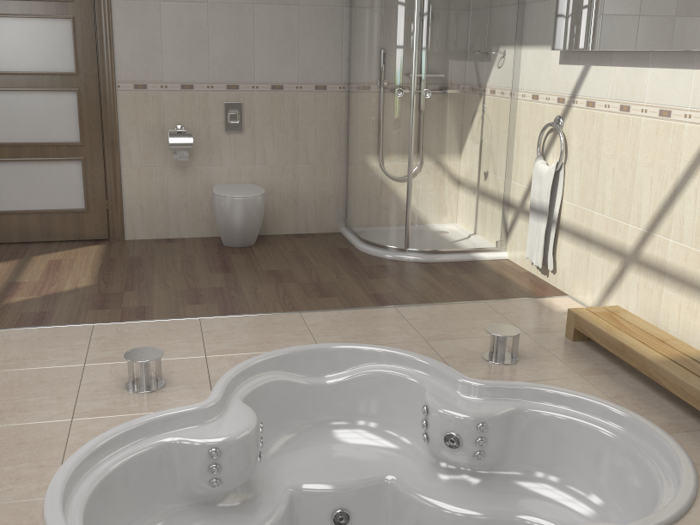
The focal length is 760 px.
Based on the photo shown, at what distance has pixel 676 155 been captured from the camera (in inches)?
130

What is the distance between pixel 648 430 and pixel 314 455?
4.41ft

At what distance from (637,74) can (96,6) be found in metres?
3.27

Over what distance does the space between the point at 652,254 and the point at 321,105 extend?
2.62 metres

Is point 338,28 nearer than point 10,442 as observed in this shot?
No

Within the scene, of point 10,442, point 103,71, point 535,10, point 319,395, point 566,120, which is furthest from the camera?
point 103,71

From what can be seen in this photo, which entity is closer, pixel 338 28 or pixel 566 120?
pixel 566 120

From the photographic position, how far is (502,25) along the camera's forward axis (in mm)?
4563

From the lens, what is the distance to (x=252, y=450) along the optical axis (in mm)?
2785

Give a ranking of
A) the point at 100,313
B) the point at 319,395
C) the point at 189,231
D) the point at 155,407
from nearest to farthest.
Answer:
the point at 155,407, the point at 319,395, the point at 100,313, the point at 189,231

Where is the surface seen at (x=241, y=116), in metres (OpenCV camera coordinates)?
(-0.74, -1.00, 5.18)

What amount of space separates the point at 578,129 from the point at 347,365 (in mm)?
1806

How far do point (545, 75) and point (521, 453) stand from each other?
7.56ft

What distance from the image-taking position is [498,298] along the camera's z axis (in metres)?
4.15

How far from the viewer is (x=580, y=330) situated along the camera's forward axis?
11.4ft

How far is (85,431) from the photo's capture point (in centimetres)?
260

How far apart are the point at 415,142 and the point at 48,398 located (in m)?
2.71

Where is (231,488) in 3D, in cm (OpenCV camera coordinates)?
(-43, 82, 275)

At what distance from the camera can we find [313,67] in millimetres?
5220

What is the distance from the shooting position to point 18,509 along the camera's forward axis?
2.15m

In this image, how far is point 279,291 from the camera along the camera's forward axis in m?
4.18

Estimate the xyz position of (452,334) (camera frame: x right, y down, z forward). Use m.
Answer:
(0.48, 0.34, 3.59)

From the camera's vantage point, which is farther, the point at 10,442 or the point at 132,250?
the point at 132,250
